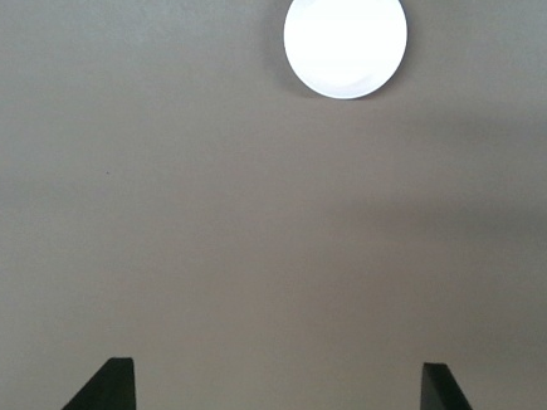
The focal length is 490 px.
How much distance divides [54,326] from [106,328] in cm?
6.9

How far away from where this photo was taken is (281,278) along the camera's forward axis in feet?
1.977

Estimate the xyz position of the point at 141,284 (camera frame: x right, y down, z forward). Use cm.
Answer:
(-16.5, 10.1, 62.7)

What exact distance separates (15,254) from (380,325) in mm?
467

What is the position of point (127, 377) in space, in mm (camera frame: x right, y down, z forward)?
(-43, 52, 149)

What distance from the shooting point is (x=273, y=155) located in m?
0.559

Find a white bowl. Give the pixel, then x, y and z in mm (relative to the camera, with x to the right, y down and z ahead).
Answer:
[345,33], at (76, -181, 509)

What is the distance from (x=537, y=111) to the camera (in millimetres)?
510

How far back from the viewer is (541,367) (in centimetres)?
59.6

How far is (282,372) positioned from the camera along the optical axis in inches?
25.25

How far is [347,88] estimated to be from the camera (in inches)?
20.21

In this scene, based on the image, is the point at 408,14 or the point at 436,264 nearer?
the point at 408,14

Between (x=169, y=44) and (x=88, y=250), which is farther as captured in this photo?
(x=88, y=250)

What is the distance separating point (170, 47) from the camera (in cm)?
53.8

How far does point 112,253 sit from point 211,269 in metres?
0.125

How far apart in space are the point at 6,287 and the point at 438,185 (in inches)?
21.89

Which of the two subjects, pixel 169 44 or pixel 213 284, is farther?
pixel 213 284

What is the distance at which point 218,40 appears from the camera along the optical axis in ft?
1.740
